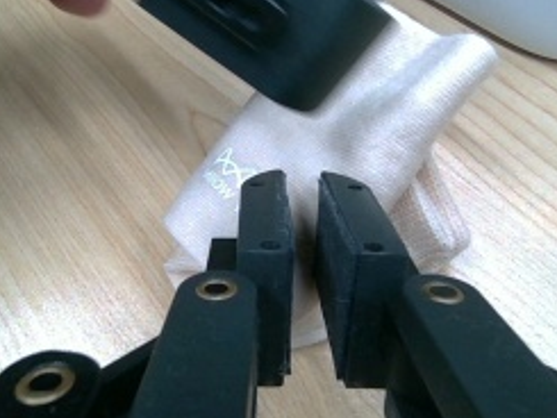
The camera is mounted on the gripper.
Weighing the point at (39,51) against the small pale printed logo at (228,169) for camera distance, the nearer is the small pale printed logo at (228,169).
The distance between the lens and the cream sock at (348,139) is 9.9 centimeters.
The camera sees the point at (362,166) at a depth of 9.5 centimeters.
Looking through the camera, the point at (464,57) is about 10.3 centimeters away.
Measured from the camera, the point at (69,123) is 16.2 centimeters away.
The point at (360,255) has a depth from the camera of 7.1 centimeters.
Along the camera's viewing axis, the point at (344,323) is 7.6 centimeters out.
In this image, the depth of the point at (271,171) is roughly 9.8 centimeters.
